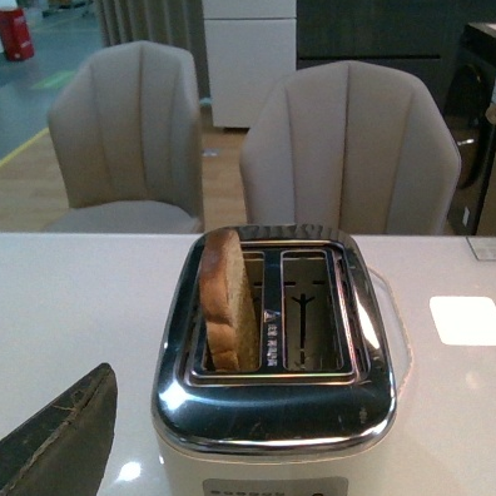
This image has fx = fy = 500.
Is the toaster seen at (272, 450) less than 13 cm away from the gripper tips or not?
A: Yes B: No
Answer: B
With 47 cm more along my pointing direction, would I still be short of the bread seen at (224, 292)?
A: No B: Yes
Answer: A
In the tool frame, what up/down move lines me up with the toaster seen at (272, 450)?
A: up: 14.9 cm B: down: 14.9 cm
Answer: B
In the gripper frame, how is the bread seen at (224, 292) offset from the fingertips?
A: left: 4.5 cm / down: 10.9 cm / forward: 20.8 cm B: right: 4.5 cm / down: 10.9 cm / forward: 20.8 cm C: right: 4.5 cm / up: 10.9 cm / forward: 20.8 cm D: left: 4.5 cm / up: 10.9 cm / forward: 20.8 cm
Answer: A
